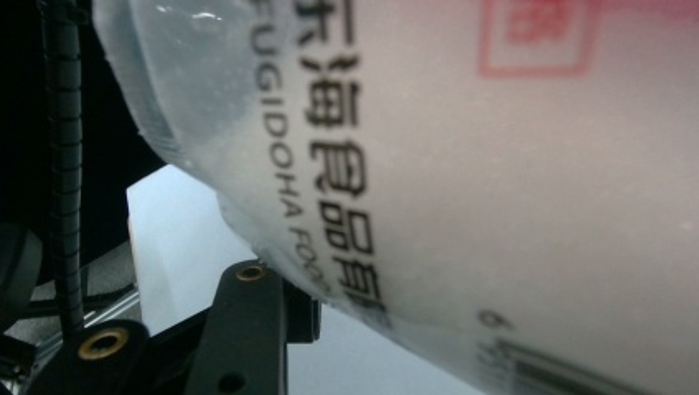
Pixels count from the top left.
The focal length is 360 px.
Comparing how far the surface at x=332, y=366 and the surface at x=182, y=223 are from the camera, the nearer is the surface at x=332, y=366.
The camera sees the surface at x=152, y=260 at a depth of twenty-eight centimetres.
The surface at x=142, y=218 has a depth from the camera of thirty-one centimetres.
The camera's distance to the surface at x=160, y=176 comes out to thirty-five centimetres.
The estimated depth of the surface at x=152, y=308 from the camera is twenty-five centimetres.
